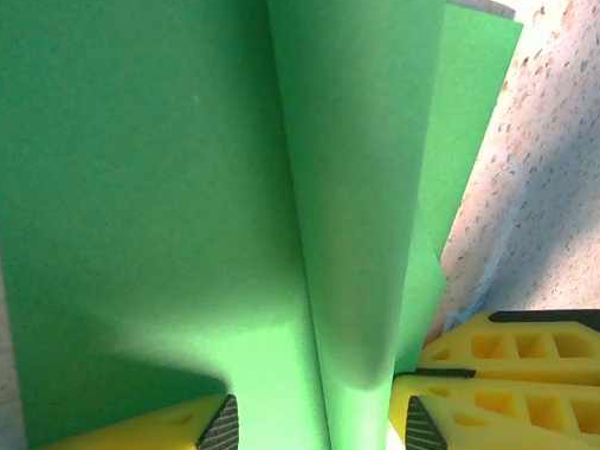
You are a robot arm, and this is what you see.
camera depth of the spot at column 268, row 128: 2.7 in
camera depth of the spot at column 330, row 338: 3.4 in
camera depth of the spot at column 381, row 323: 3.3 in
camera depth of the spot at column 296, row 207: 3.1 in
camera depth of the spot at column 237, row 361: 3.4 in
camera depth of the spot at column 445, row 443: 2.6 in
